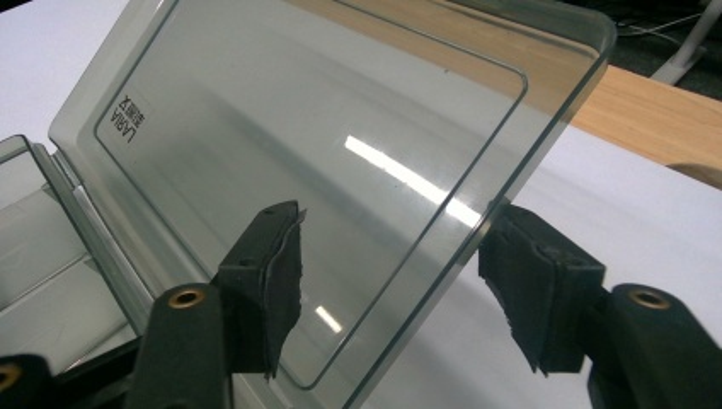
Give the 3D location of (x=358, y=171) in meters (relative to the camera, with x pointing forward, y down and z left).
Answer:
(0.194, -0.018, 0.000)

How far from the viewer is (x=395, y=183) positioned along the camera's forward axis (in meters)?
0.187

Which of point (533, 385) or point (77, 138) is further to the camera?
point (77, 138)

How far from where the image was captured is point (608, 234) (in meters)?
0.160

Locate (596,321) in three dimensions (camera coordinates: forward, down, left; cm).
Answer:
(6.3, 2.0, -4.1)

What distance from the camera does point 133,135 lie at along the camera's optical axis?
230 mm

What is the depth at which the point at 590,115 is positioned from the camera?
23.3cm

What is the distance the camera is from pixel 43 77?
0.282 m

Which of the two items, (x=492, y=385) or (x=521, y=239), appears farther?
(x=492, y=385)

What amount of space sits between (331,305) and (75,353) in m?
0.102

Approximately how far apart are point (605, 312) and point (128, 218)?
0.680 feet

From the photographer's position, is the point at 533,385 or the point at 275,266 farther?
the point at 533,385

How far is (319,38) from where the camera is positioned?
0.917 feet

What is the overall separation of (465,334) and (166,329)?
112 mm

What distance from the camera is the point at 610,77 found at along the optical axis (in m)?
0.251

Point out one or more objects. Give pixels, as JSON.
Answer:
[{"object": "lid", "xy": [324, 128]}]

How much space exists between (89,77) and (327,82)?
18.5 centimetres

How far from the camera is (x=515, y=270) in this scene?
3.12 inches
